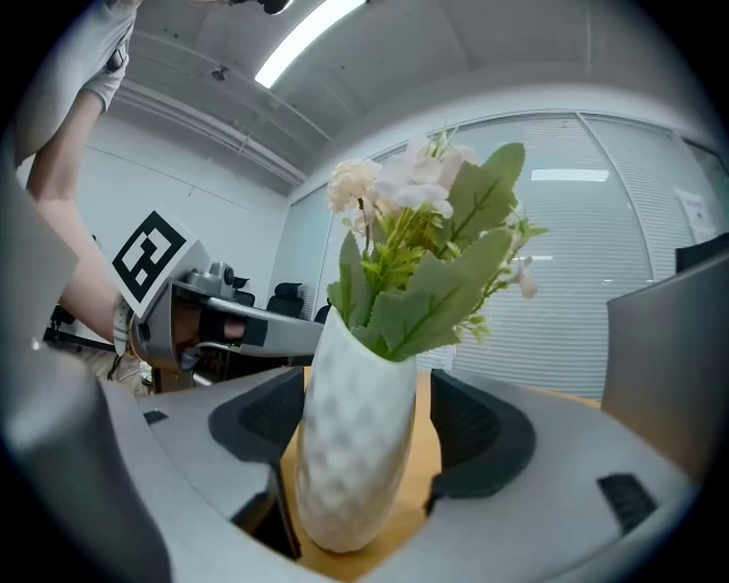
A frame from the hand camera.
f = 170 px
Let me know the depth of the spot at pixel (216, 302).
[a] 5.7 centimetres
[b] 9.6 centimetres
[b]

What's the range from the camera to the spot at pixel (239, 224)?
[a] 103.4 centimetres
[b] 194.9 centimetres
[b]

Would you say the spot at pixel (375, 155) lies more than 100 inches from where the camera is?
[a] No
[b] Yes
[a]

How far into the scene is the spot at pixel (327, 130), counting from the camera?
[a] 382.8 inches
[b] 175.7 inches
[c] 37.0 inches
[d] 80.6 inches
[d]

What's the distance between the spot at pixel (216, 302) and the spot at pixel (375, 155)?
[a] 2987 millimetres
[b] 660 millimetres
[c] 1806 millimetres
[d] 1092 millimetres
[c]

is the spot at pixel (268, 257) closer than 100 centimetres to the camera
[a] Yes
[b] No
[b]

